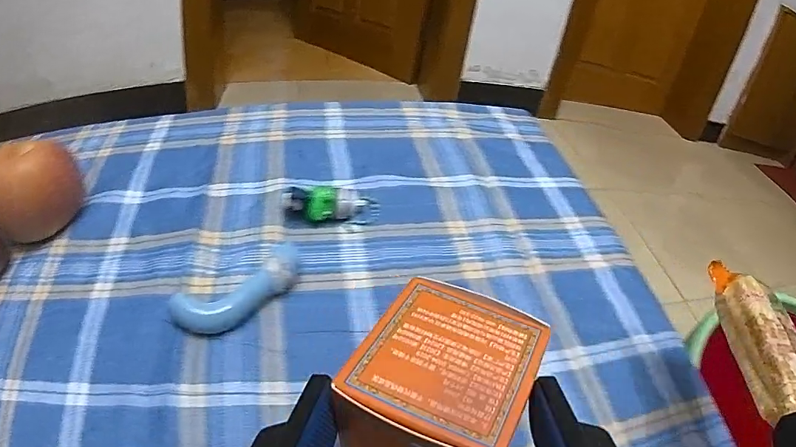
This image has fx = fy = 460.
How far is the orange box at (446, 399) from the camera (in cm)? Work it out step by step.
Physical size: about 4.4 cm
Opposite edges: (351, 356), (514, 430)
Size in pixels = sqrt((514 - 351)^2 + (430 - 356)^2) = 179 px
Depth = focal length * physical size / size in pixels = 460 * 4.4 / 179 = 11.3 cm
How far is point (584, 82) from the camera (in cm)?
190.4
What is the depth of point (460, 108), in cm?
40.9
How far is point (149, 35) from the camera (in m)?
1.130
